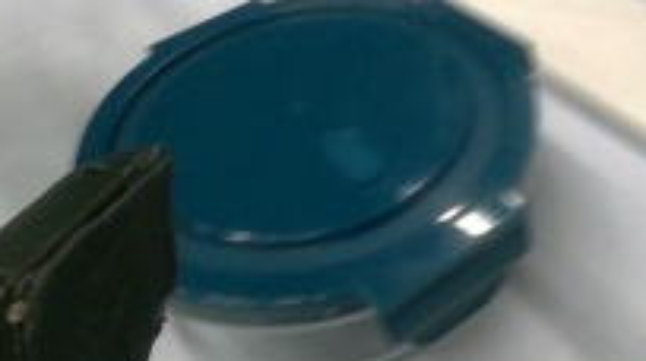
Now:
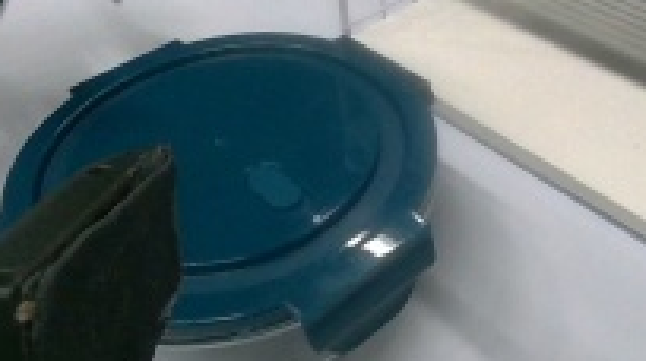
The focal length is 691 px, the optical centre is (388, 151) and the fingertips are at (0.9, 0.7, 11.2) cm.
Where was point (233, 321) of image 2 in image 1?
[305, 305]
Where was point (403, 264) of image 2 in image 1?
[490, 254]
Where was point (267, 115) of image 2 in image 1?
[351, 79]
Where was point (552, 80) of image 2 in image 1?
out of view
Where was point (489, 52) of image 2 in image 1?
[599, 15]
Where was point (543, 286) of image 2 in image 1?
out of view
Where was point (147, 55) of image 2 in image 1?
[227, 13]
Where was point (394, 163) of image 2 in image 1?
[489, 134]
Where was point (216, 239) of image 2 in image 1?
[294, 211]
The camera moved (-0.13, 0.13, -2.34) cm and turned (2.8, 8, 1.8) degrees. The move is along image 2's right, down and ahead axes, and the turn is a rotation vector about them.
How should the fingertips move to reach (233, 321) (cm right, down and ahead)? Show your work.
Match in image 1: (305, 305)
Lens distortion: small
Corrected for the turn = (305, 305) rotated by (-2.8, -8, -1.8) degrees = (209, 350)
Disparity in y = 350 - 321 = 29 px
Pixels from centre = 350 - 151 = 199 px
Depth = (focal length * move down - pixels from centre * move ahead) / disparity = (691 * 0.13 - 199 * (-2.34)) / 29 = (89.83 - (-465.66)) / 29 = 555.49 / 29 = 19.2 cm
Right of the camera = (x - centre x) * depth / focal length = (233 - 388) * 19.2 / 691 = -4.3 cm
Down from the camera = (y - centre y) * depth / focal length = (321 - 151) * 19.2 / 691 = 4.7 cm
Offset = (right, down, depth) - fingertips = (-4.3, 4.7, 19.2) - (0.9, 0.7, 11.2) = (-5.2, 4.0, 8.0) cm
Between the fingers? no
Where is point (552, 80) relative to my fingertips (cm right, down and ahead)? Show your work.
Match in image 1: out of view, so can't triangulate
Estimated depth ~ 34.8 cm
Right of the camera = (x - centre x) * depth / focal length = (552 - 388) * 34.8 / 691 = 8.3 cm
Down from the camera = (y - centre y) * depth / focal length = (80 - 151) * 34.8 / 691 = -3.6 cm
Offset = (right, down, depth) - fingertips = (8.3, -3.6, 34.8) - (0.9, 0.7, 11.2) = (7.4, -4.3, 23.6) cm
Between the fingers? no
